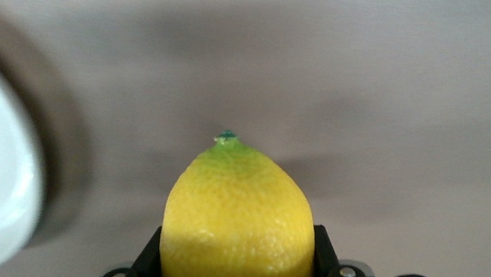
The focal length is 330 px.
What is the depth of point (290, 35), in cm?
17.9
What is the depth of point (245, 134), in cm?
20.3
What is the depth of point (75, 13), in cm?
18.3
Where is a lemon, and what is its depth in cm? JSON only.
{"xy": [236, 247], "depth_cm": 10.7}
